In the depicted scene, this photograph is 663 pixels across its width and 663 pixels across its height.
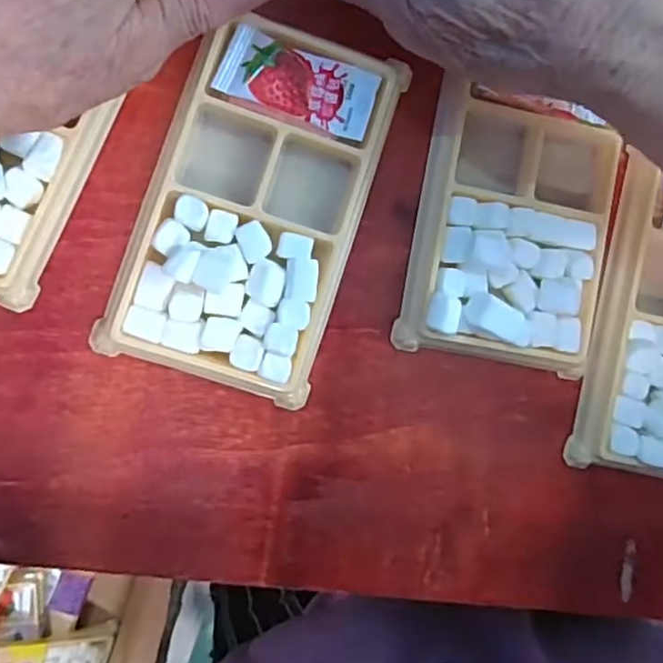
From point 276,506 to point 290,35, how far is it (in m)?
0.18

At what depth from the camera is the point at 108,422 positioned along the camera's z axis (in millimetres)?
246

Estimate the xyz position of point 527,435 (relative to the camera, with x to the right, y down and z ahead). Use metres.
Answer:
(0.080, 0.040, 0.272)

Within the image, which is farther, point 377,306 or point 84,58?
point 377,306

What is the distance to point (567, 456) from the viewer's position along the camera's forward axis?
0.27 m

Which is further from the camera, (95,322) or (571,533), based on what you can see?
(571,533)

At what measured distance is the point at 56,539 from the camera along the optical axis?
0.25 m

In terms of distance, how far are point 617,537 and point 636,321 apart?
0.300 ft

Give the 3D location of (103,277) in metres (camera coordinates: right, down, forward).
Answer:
(-0.084, -0.021, 0.239)

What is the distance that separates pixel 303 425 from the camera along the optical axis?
0.26 metres

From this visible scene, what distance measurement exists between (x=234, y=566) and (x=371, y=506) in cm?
5.5

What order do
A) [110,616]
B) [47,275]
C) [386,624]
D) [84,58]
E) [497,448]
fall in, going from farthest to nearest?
[110,616]
[386,624]
[497,448]
[47,275]
[84,58]

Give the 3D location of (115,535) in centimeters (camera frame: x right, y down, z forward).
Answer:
(-7.8, 7.1, 25.2)

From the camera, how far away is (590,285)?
0.838 feet

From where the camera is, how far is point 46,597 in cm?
60.0

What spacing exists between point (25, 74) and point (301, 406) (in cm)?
14.8

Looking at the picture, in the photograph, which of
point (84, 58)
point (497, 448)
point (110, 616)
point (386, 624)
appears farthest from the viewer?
point (110, 616)

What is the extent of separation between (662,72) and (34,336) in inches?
8.82

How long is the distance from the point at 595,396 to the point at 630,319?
0.03 m

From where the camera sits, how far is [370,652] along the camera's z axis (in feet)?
1.02

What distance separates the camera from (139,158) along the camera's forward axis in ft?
0.77

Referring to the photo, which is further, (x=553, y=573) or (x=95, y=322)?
(x=553, y=573)

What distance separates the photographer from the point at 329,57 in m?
0.23
